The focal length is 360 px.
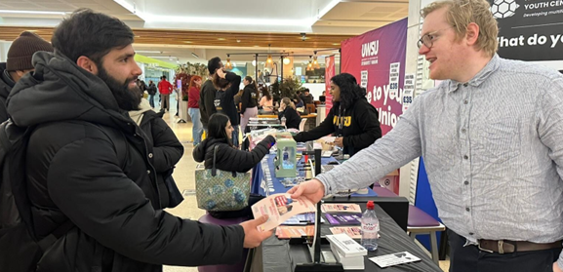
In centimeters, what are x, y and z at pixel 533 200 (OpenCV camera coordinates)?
(85, 22, 123)

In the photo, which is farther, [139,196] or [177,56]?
[177,56]

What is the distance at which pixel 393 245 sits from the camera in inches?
68.1

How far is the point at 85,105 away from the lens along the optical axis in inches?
39.8

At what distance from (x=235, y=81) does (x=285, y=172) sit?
3291mm

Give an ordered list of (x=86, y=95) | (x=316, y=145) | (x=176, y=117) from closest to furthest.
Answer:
(x=86, y=95)
(x=316, y=145)
(x=176, y=117)

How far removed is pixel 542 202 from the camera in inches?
48.3

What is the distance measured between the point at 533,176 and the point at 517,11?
169 cm

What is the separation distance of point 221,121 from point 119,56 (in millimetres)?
1924

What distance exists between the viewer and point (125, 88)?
1212 millimetres

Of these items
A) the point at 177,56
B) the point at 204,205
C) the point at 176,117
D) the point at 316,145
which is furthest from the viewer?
the point at 177,56

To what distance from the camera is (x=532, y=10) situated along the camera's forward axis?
231 centimetres

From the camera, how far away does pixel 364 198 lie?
2.38 m

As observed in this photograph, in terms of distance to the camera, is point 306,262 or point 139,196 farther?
point 306,262

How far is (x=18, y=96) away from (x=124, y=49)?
0.33 m

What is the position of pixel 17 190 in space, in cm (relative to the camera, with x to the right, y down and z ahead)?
(-73, 15, 100)

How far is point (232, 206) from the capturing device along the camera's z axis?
2.76 m

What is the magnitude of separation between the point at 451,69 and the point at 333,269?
2.94ft

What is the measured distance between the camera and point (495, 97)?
1284mm

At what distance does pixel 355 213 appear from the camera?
212 cm

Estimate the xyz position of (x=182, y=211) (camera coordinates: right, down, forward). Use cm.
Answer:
(-116, 88, 428)

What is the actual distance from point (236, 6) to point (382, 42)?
4.32 metres

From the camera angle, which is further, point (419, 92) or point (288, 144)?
point (419, 92)
